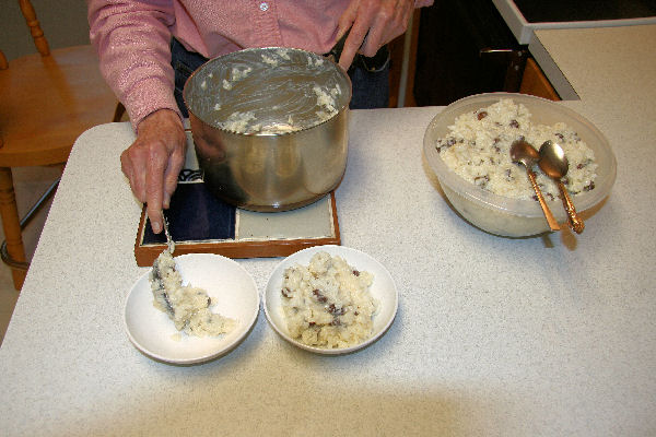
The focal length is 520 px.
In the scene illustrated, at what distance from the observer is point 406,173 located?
1091mm

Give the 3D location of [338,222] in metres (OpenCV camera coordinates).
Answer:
(0.02, 0.01, 0.96)

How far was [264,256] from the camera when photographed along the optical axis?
36.0 inches

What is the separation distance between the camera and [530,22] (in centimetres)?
151

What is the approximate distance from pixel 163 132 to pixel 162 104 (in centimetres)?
9

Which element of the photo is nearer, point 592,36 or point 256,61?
point 256,61

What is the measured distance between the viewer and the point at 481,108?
1.06 meters

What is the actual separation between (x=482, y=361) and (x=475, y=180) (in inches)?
12.1

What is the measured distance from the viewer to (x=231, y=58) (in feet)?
3.35

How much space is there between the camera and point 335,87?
3.55 ft

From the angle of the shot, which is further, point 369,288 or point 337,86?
point 337,86

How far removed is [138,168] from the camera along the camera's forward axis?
917mm

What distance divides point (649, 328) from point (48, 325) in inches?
37.2

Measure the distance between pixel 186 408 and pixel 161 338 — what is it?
11 centimetres

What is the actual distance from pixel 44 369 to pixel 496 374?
2.17 ft

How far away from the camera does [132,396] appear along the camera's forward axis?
2.39 feet

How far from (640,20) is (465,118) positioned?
0.87 metres

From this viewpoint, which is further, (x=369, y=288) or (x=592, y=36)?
(x=592, y=36)

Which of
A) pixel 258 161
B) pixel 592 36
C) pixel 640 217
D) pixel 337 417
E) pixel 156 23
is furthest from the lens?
pixel 592 36

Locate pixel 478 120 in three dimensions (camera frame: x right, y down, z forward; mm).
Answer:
(296, -193, 1019)

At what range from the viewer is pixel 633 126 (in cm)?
119

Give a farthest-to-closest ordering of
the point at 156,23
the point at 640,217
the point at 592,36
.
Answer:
the point at 592,36
the point at 156,23
the point at 640,217

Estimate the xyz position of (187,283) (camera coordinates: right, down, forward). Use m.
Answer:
(-0.23, 0.11, 0.85)
